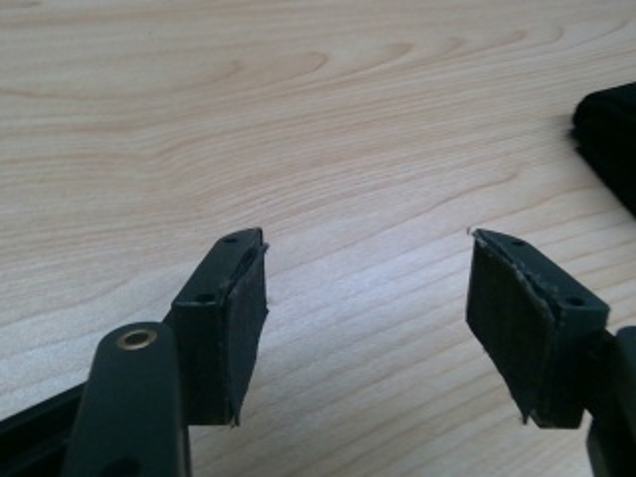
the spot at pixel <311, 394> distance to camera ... 11.9 cm
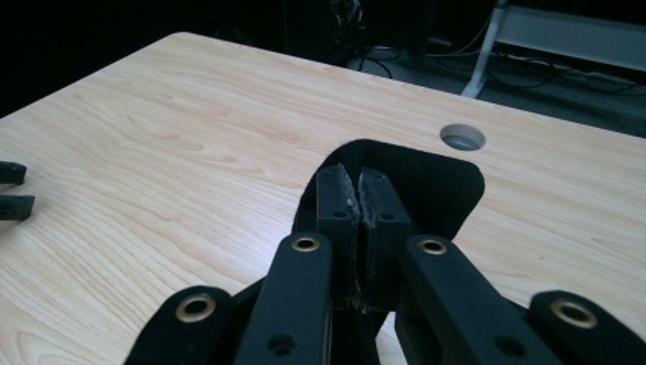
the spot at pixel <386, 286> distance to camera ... 8.1 cm
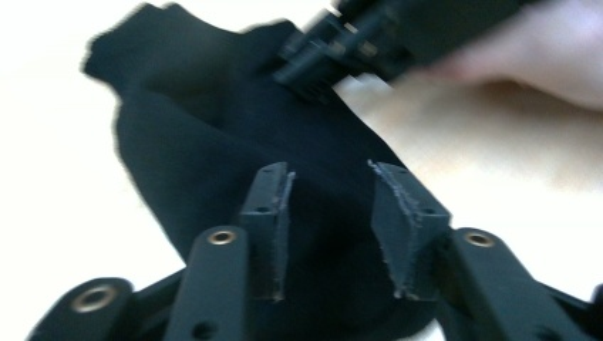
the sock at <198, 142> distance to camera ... 15.7 cm
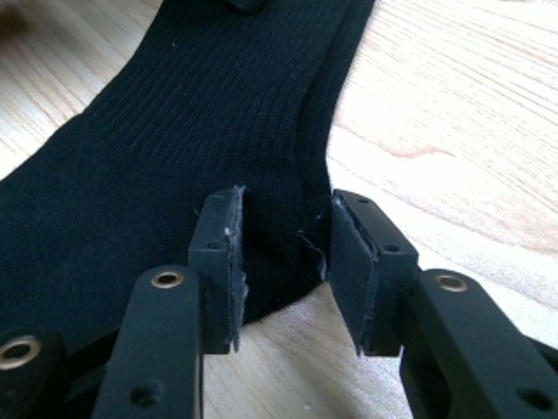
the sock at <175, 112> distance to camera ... 12.4 cm
